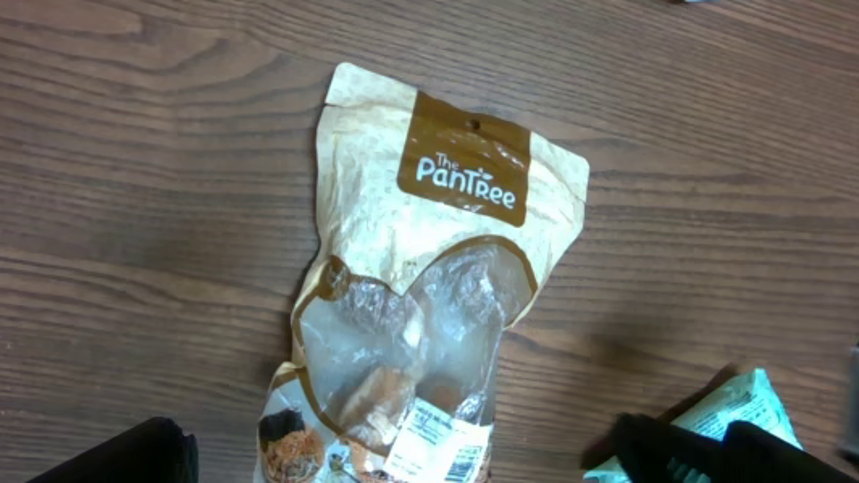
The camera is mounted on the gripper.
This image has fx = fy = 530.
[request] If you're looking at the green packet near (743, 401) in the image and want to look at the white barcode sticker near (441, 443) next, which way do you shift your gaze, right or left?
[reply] Left.
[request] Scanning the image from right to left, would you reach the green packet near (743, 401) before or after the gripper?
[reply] Before.
